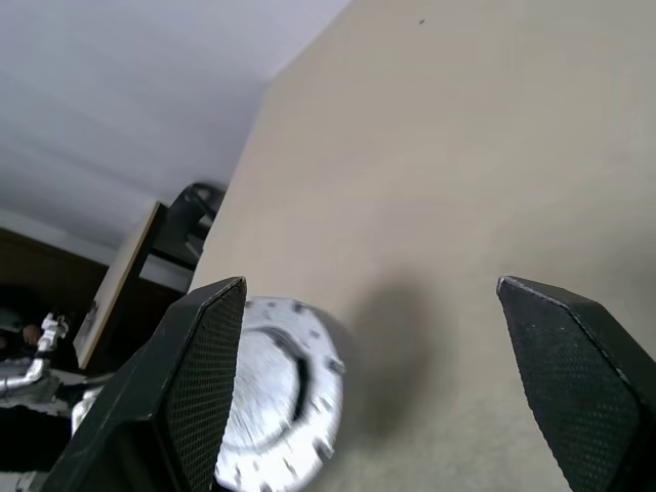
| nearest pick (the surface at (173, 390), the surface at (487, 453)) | the surface at (173, 390) |
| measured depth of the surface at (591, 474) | 3 in |
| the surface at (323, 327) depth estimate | 8 in |
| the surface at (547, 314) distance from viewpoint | 3 in |
